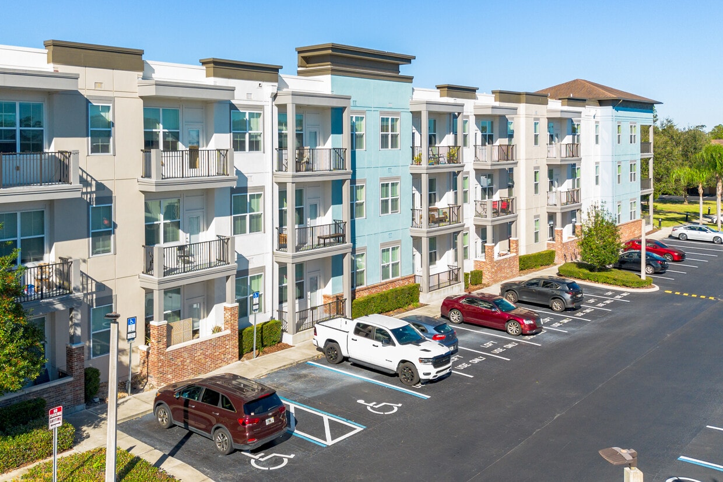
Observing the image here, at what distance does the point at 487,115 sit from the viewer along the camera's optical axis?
40000 mm

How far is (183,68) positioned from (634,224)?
42310 mm

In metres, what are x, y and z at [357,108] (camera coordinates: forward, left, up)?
(30.98, 0.17, 5.93)

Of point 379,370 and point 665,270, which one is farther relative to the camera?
point 665,270

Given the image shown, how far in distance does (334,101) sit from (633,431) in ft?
55.1

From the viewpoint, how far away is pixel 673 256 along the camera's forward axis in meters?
46.8

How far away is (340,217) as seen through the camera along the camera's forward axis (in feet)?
98.9

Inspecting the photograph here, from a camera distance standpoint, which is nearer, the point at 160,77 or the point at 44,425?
the point at 44,425

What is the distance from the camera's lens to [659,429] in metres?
19.4

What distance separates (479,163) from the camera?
1535 inches

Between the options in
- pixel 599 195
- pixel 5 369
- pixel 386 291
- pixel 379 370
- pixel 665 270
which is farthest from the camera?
pixel 599 195

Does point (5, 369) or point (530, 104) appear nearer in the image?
point (5, 369)

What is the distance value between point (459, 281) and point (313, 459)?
20309 mm

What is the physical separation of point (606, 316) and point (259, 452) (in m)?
20.5

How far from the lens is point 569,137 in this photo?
47.5 meters

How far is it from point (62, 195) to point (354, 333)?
10.6m

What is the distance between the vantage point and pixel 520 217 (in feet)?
142

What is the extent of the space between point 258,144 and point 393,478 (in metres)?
14.6

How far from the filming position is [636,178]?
55625 mm

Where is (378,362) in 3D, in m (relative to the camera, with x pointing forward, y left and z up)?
(23.86, -0.57, -4.21)

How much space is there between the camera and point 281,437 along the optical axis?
18875 mm

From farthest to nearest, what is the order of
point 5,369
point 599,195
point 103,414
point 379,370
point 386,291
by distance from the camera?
point 599,195
point 386,291
point 379,370
point 103,414
point 5,369

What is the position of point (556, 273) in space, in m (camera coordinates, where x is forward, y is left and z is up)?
(42.28, -11.93, -2.00)
